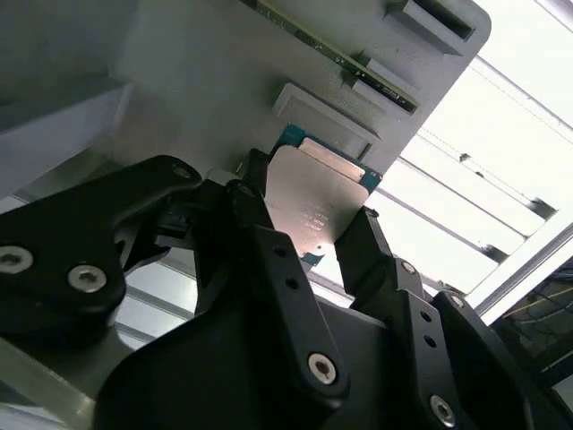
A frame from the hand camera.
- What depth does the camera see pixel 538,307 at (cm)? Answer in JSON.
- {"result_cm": 134.1}
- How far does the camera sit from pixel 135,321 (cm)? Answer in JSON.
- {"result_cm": 26.9}
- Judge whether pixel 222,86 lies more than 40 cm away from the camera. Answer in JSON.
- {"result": false}
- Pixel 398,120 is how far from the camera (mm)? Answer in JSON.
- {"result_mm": 187}
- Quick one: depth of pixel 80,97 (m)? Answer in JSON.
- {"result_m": 0.145}
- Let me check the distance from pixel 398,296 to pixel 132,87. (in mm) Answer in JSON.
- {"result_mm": 164}
